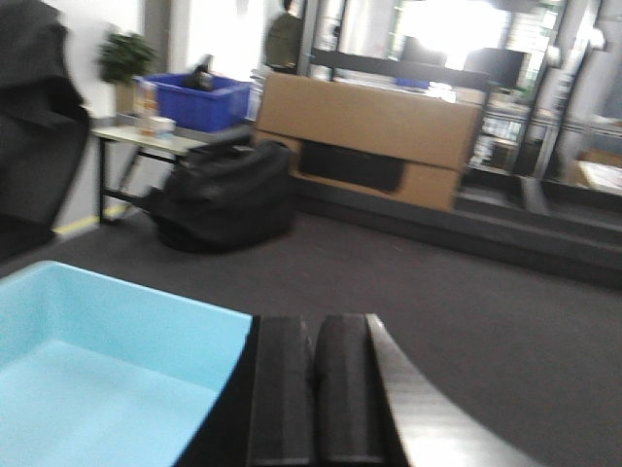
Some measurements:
How far from the camera would you say the bin at pixel 108,380 is, in metres? Answer in JSON. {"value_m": 0.524}
Compared with pixel 232,400, is pixel 469,389 farther from the camera? Answer in JSON. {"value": true}
What is the Euclidean distance between the bin at pixel 108,380 and pixel 506,246, in metres? Answer in JSON. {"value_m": 0.775}
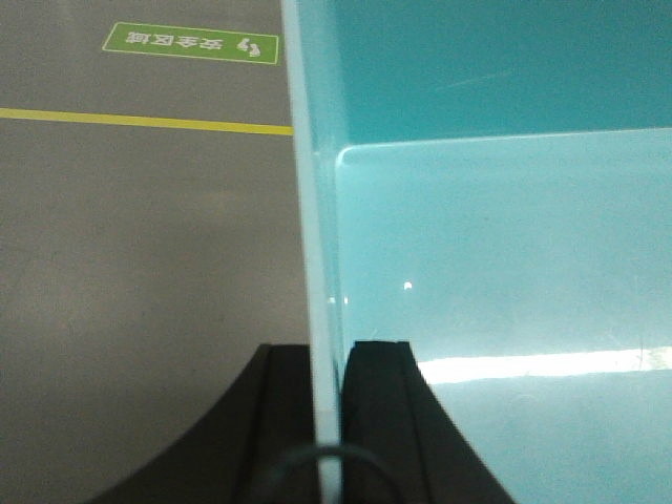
How far from the camera would you say pixel 350,487 is, in metres? Answer in JSON. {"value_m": 0.072}
Compared with pixel 328,143, is the blue bin at pixel 504,264 farther from the camera? Answer in JSON. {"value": true}
What is the Euclidean distance between the blue bin at pixel 504,264 and pixel 335,249, in metres? Answer in JSON. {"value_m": 0.070}
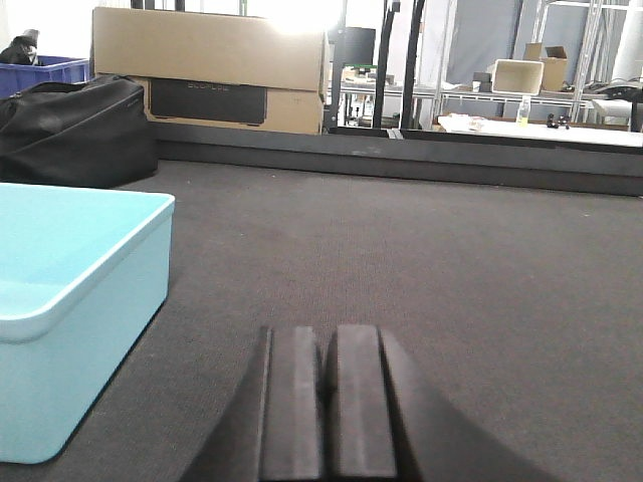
How far from the camera would you say the blue bin at pixel 69,291 is, in metres? Answer in JSON. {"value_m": 0.280}
Compared with pixel 427,286, is pixel 467,177 farther from the camera? Answer in JSON. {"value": true}
What is the Euclidean distance between pixel 292,400 and the blue bin at pixel 69,291, in metres? Answer in JSON. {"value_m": 0.239}
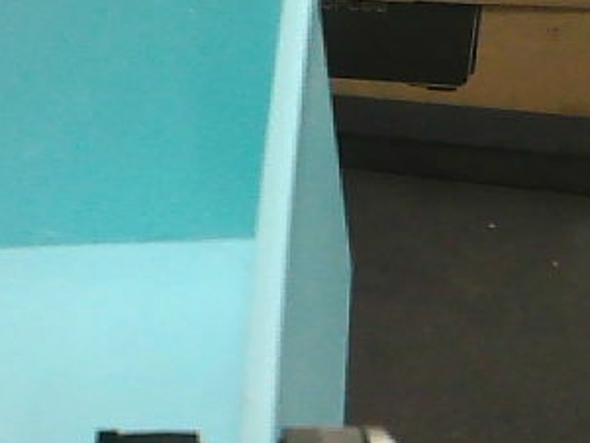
How far from the camera would you say pixel 357,136 is, in metres? Answer in JSON. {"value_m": 0.961}
What is the Euclidean distance between pixel 442,295 and pixel 69,293, in metres? Answer in JSON. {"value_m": 0.556}
